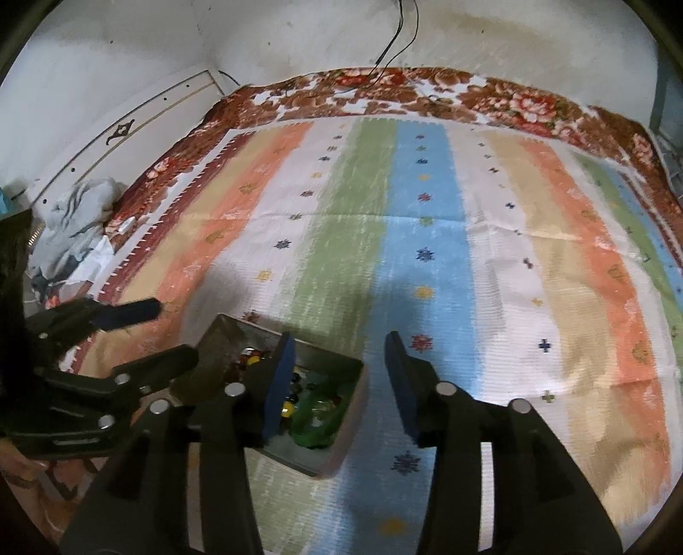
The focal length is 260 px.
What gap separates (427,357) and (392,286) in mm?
91

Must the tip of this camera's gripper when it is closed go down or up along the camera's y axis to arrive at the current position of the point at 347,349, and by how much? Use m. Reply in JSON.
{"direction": "down", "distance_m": 0.035}

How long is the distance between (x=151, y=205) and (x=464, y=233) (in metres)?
0.68

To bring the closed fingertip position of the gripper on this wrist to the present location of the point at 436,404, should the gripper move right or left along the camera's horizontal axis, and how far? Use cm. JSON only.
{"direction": "right", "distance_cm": 2.9}

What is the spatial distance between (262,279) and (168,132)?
0.95 metres

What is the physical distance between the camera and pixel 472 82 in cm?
64.1

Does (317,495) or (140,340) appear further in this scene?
(140,340)

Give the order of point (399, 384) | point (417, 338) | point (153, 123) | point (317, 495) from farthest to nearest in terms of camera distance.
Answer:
1. point (153, 123)
2. point (417, 338)
3. point (317, 495)
4. point (399, 384)

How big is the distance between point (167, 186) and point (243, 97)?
58.6 centimetres

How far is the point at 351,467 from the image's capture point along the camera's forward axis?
0.17 m

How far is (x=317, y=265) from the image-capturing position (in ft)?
1.06

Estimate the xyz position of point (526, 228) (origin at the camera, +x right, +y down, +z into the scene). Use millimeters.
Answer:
(274, -71, 313)

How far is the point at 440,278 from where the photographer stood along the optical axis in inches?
11.28

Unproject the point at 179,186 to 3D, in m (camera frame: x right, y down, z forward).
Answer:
(-0.414, -0.228, 0.549)

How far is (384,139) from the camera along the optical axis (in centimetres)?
51.7

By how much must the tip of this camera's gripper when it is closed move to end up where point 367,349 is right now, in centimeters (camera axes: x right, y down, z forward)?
(2.4, 3.5, 11.9)

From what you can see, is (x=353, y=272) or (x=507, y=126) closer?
(x=353, y=272)

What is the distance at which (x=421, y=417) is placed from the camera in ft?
0.23

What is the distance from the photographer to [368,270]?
0.31 meters

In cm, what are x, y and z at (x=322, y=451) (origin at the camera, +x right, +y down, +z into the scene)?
(-1.7, 15.1, 19.0)

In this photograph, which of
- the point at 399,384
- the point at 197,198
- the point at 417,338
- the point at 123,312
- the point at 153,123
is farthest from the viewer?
the point at 153,123

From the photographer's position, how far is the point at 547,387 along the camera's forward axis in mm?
182

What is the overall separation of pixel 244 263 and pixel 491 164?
1.576 ft

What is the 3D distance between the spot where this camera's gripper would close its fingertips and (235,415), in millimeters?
70

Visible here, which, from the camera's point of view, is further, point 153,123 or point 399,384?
point 153,123

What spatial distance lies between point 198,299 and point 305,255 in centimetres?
15.6

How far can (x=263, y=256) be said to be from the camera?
345 millimetres
